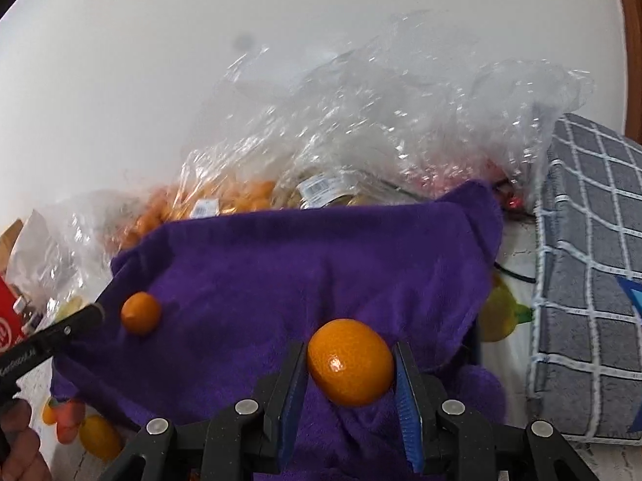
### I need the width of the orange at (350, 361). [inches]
1.1

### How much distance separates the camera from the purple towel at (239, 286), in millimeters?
249

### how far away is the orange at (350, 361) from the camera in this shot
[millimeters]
101

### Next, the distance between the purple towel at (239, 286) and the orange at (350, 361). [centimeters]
17.7

